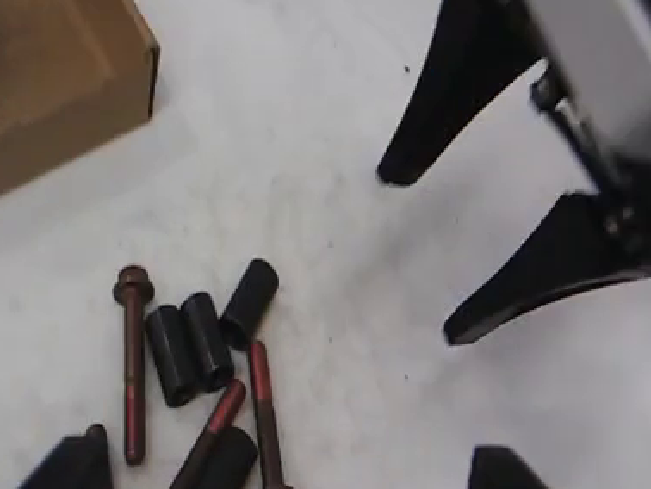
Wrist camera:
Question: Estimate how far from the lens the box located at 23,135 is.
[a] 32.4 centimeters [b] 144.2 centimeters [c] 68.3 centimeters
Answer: a

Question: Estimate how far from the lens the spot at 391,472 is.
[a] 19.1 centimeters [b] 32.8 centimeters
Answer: b

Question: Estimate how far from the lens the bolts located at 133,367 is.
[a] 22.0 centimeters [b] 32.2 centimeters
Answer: b

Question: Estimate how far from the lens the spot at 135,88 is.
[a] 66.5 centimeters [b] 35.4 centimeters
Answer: b

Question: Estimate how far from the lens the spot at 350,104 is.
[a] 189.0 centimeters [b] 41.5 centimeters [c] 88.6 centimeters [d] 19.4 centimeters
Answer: b

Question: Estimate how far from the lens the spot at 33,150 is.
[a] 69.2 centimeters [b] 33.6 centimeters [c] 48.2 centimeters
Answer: b

